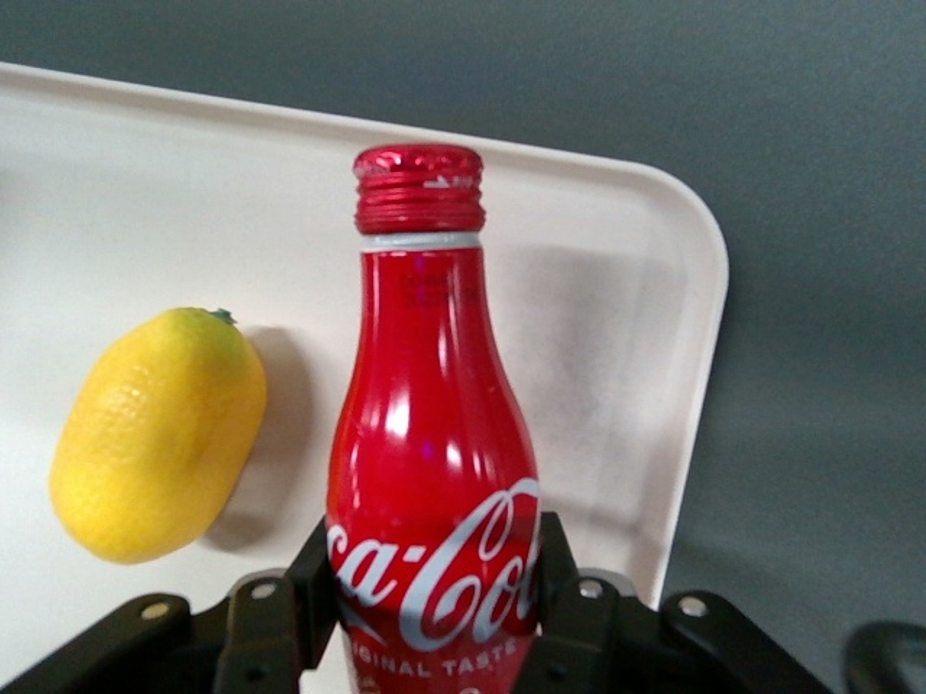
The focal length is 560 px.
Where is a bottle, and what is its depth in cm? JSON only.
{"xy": [431, 519], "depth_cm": 11.0}
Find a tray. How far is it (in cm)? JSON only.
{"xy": [149, 201], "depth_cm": 21.2}
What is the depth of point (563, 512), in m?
0.19
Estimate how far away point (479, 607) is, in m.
0.11
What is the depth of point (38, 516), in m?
0.21
